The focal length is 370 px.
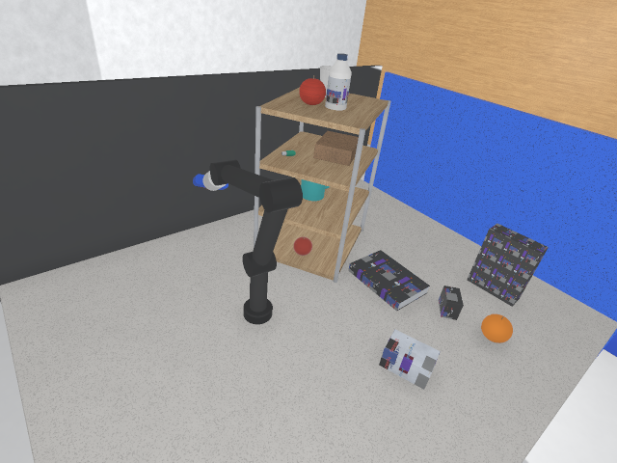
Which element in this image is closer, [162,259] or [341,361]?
[341,361]

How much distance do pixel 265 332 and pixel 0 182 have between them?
2.588 feet

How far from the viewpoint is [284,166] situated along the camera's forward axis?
1119mm

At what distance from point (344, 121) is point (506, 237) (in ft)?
2.058

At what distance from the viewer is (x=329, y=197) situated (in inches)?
52.60

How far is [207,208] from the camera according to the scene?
4.634 feet

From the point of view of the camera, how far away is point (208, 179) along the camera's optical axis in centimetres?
109.1

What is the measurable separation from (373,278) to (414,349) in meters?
0.315

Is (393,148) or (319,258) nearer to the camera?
(319,258)

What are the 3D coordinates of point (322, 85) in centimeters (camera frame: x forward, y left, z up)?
(105.5, -4.0, 41.3)

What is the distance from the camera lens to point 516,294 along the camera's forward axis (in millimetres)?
1194

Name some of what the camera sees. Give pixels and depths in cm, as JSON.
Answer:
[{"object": "bottle", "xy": [338, 84], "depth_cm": 103.5}, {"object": "box", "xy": [450, 303], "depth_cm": 111.1}]

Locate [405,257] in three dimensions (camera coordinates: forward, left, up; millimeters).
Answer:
(1389, -361, -95)

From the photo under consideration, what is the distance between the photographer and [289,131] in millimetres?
1482

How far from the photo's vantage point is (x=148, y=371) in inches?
35.35

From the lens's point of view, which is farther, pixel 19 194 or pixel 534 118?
pixel 534 118

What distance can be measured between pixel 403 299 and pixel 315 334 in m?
0.302

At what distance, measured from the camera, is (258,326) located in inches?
41.21
